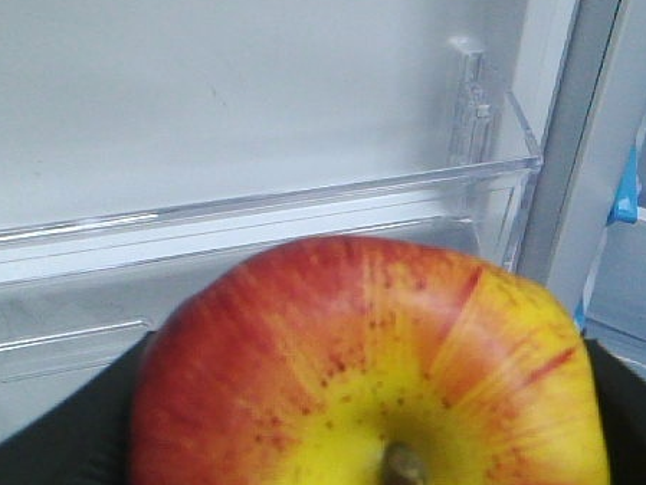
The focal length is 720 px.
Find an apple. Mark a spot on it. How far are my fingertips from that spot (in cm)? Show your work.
Where the fingertips would meet: pixel (377, 383), depth ≈ 12.0 cm
Apple: pixel (366, 405), depth ≈ 8.7 cm
Ahead = object depth − fingertip depth = 8.7 − 12.0 = -3.3 cm
Right of the fingertips ≈ -0.1 cm
Down from the fingertips ≈ -0.6 cm
Total distance = √(ahead² + right² + down²) = √((-3.3)² + (-0.1)² + (-0.6)²) = 3.4 cm
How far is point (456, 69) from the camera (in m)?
0.353
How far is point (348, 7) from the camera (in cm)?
32.1
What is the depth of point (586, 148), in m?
0.403
